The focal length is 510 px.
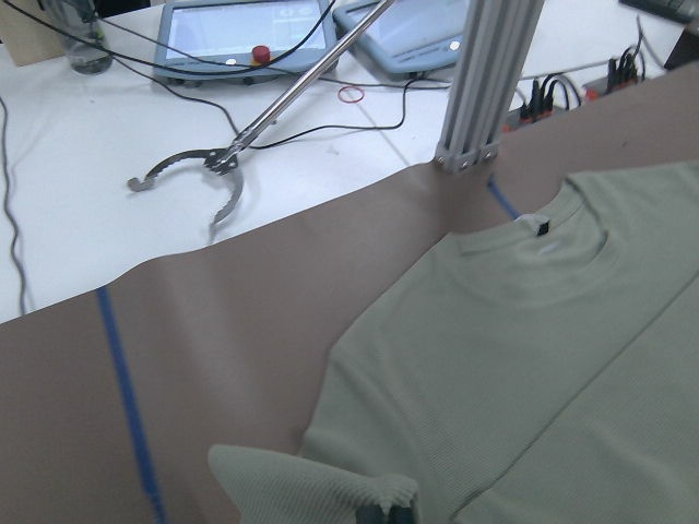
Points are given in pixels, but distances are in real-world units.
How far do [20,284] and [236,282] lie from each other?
302 mm

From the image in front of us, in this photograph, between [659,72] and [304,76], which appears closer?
[304,76]

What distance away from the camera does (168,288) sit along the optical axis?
1.543ft

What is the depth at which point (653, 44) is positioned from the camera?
92.1 centimetres

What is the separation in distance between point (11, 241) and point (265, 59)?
458mm

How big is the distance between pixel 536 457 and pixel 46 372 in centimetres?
39.8

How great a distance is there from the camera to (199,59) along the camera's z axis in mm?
828

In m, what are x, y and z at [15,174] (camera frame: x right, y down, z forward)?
(-0.464, -0.126, 0.703)

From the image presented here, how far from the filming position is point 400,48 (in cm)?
84.3

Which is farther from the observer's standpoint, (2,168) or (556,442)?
(2,168)

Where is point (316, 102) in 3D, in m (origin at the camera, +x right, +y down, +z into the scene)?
(-0.054, -0.261, 0.813)

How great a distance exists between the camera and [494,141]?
55.6 cm

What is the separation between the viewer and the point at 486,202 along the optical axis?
0.54m

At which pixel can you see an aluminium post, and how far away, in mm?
(481, 87), 485 mm

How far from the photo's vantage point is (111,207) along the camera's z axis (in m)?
0.67

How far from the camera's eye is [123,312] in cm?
45.4

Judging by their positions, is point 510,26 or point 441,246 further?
point 441,246

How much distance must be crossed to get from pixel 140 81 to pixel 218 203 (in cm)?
32.5
